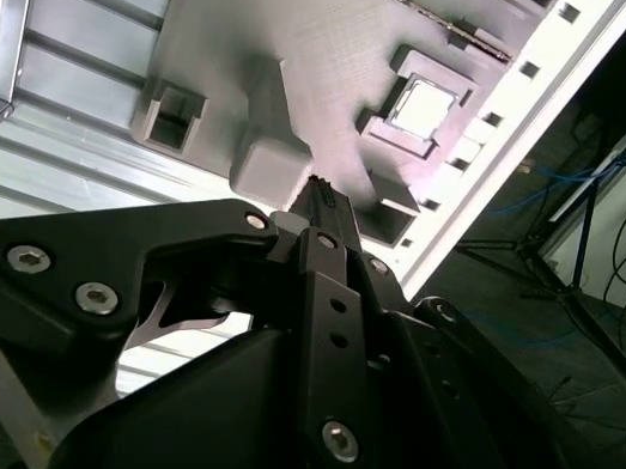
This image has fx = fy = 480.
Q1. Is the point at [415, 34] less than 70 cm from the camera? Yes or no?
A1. yes

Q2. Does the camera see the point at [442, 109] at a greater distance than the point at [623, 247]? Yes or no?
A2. no

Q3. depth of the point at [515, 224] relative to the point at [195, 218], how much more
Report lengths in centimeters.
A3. 140.2

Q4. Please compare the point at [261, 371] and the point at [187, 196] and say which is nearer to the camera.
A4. point at [261, 371]

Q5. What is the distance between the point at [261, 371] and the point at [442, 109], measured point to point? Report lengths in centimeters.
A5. 28.7

